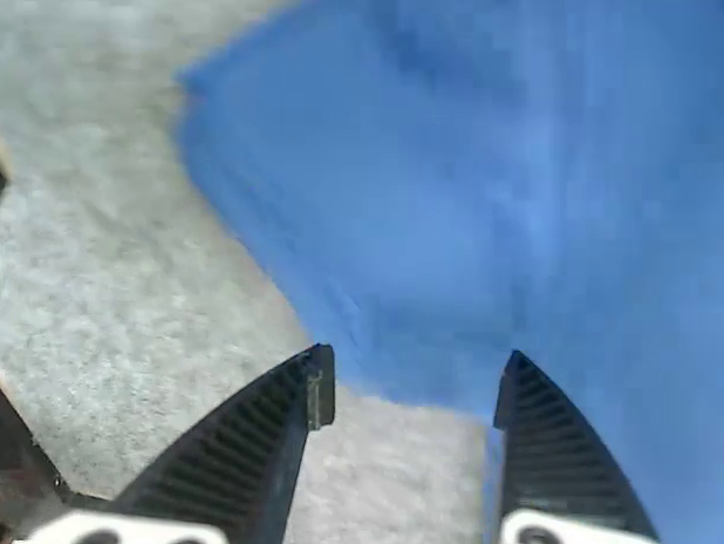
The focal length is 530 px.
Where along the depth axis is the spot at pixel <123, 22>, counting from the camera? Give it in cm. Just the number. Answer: 13.2
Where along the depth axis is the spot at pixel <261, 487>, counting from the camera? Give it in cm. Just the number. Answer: 8.7
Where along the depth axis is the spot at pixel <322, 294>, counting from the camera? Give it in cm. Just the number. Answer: 17.6
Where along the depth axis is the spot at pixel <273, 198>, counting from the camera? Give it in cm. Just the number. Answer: 15.9
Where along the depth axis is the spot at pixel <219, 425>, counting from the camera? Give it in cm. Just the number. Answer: 10.0
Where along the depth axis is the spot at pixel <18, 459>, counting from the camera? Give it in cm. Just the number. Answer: 21.4
